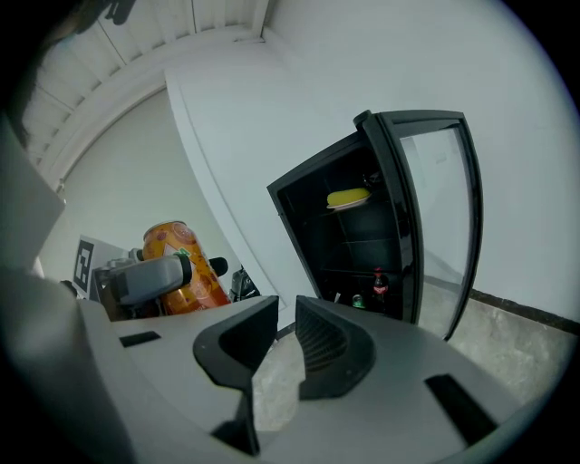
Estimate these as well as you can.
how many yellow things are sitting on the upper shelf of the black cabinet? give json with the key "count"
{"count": 1}
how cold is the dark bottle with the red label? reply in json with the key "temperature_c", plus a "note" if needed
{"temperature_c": null, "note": "can't tell the temperature from a photo"}
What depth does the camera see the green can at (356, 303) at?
64.2 cm.
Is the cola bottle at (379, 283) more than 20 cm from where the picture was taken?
Yes.
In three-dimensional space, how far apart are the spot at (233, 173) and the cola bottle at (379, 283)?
95.3 cm.
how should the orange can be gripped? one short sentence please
hold it gently around the sides so it doesn't get dented.
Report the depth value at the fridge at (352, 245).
67.7 cm.
